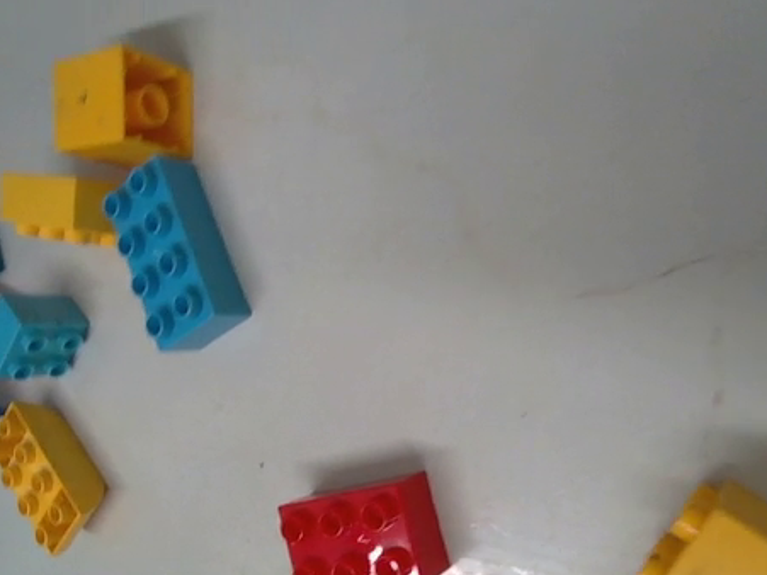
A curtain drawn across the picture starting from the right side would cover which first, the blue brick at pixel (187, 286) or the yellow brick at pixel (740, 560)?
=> the yellow brick
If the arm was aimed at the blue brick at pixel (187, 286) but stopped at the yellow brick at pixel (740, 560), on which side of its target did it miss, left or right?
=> right
